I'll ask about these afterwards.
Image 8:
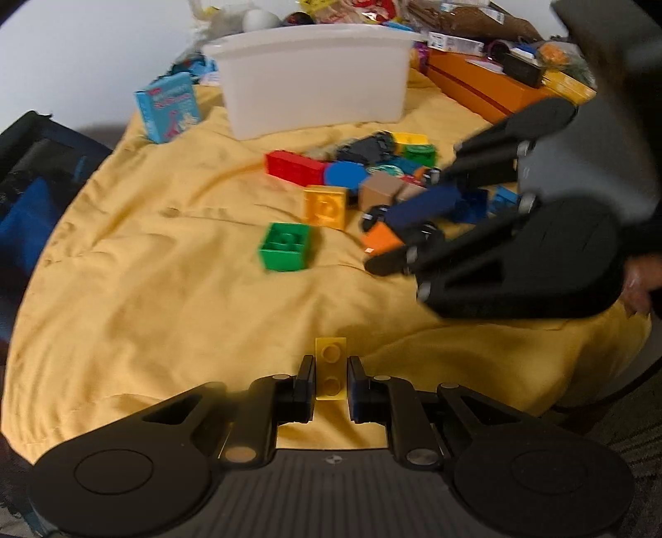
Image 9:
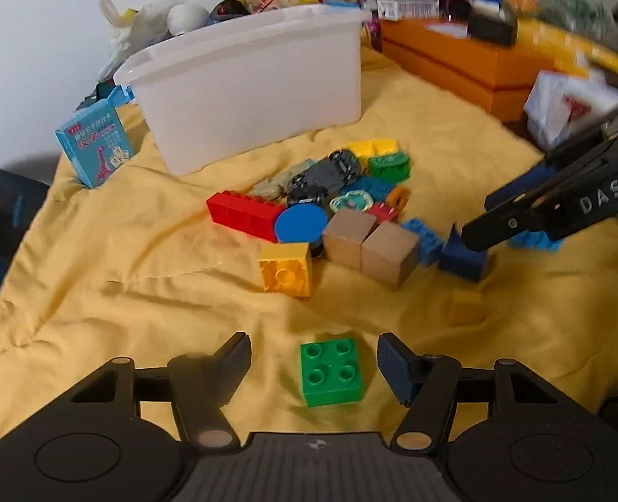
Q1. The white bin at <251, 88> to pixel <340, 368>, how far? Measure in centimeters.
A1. roughly 28.5 centimetres

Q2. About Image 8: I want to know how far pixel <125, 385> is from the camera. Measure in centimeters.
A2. Approximately 16.6 centimetres.

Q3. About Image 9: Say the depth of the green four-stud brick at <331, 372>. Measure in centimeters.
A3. 16.6 centimetres, roughly.

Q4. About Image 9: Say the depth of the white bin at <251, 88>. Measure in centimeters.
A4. I'd estimate 31.7 centimetres.

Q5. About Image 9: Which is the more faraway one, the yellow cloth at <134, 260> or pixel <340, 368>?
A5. Looks like the yellow cloth at <134, 260>.

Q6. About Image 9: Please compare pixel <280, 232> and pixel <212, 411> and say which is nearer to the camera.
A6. Pixel <212, 411> is closer.

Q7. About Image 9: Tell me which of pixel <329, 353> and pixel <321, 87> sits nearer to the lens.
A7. Pixel <329, 353> is in front.

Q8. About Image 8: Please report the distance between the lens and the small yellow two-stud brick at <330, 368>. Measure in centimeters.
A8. About 14.7 centimetres from the camera.

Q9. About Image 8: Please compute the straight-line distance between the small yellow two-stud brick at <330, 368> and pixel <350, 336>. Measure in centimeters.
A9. They're about 4.5 centimetres apart.

